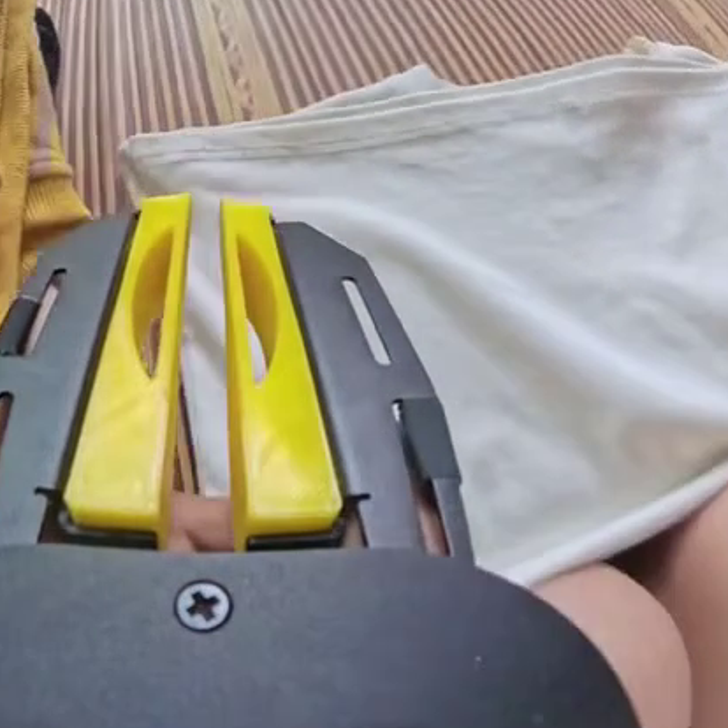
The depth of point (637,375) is 26 cm.
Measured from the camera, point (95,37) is 28 cm away.
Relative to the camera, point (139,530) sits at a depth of 6 cm.
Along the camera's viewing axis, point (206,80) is 28 cm out.
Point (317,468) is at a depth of 8 cm.
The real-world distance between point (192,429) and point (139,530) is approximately 17 cm.
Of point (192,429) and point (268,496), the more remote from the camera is point (192,429).
